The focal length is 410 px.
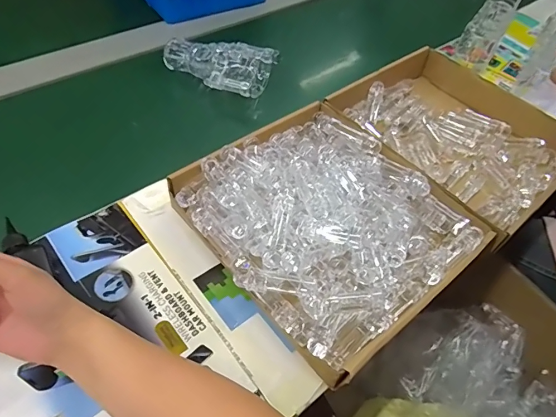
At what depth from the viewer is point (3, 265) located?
322 millimetres

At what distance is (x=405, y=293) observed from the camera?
0.45 metres

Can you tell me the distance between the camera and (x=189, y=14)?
830 mm

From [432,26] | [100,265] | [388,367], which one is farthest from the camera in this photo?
[432,26]

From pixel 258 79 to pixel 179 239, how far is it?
0.35 m

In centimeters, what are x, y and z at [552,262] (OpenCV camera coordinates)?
(45.9, 9.1, 68.5)

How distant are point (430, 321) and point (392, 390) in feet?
0.41

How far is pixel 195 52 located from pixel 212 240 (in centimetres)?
39.2

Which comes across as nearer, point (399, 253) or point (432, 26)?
point (399, 253)

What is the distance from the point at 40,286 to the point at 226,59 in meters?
0.48

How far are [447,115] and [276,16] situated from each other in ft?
1.42

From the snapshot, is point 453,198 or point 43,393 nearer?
point 43,393

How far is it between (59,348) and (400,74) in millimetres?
661

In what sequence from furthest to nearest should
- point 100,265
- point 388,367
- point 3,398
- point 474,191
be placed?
1. point 388,367
2. point 474,191
3. point 100,265
4. point 3,398

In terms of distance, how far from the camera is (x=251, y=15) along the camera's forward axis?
0.88m

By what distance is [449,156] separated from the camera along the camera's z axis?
2.049 feet

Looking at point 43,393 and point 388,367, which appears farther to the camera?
point 388,367

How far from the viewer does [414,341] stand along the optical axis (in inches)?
26.16

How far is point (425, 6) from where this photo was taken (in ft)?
3.13

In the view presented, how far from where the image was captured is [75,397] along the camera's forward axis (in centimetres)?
38.4

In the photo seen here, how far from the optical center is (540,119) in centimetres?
68.8

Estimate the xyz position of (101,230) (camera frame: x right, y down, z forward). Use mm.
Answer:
(-217, 27, 503)

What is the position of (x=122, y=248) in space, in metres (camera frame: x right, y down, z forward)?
(-0.186, 0.048, 0.488)
